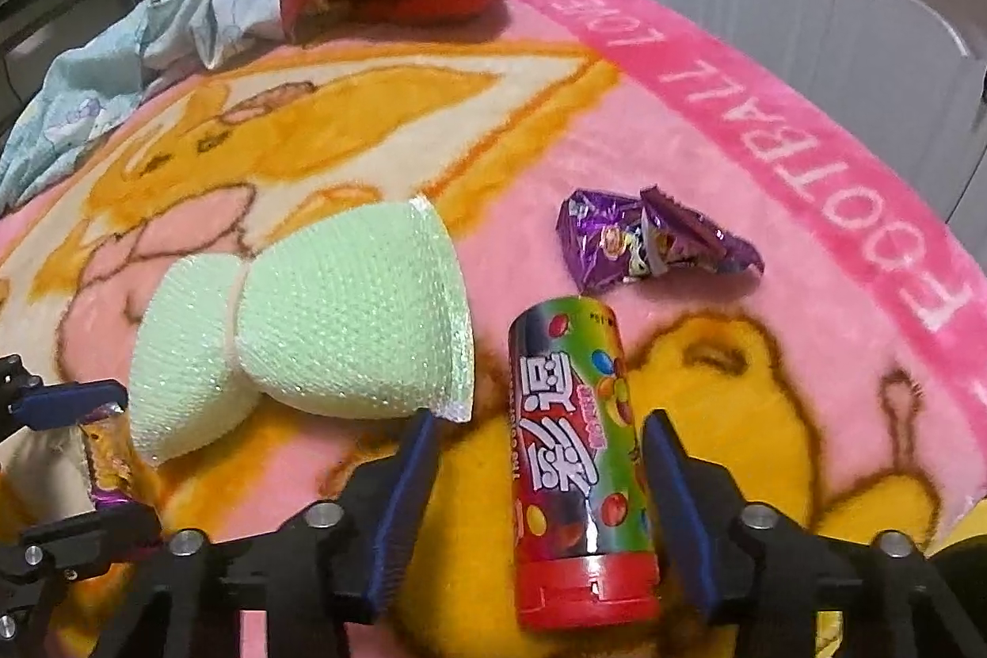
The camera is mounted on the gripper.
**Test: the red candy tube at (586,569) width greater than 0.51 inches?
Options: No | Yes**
Yes

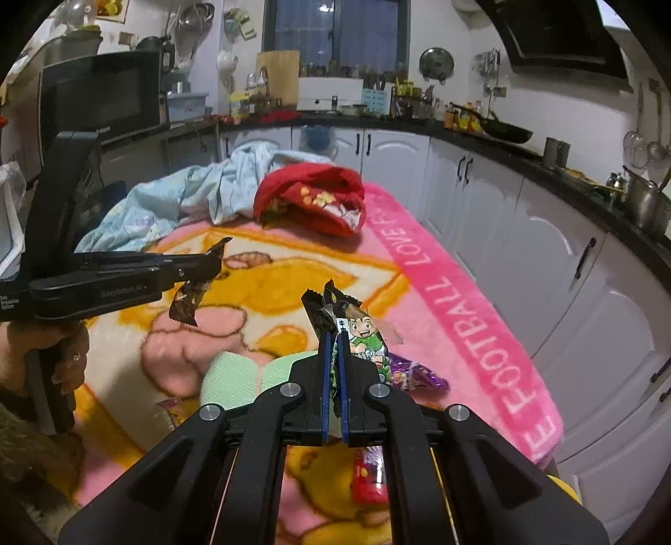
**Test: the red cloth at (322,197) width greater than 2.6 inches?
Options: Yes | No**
Yes

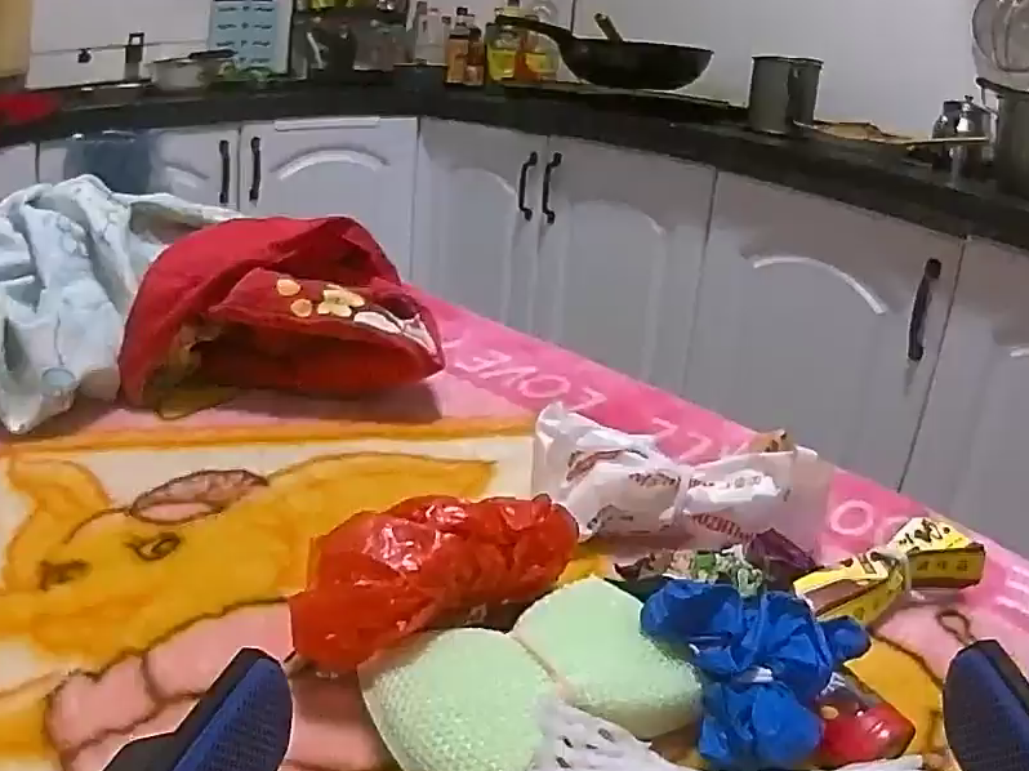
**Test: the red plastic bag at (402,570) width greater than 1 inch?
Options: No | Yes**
Yes

